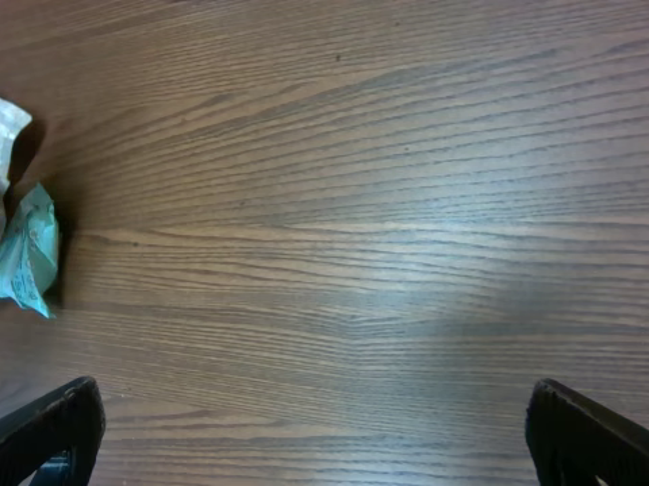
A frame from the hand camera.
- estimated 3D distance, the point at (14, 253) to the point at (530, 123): 46 cm
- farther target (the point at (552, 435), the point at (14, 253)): the point at (14, 253)
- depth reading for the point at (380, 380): 34 cm
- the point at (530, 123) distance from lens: 31 cm
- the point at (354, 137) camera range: 35 cm
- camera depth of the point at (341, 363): 35 cm
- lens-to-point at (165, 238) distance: 41 cm
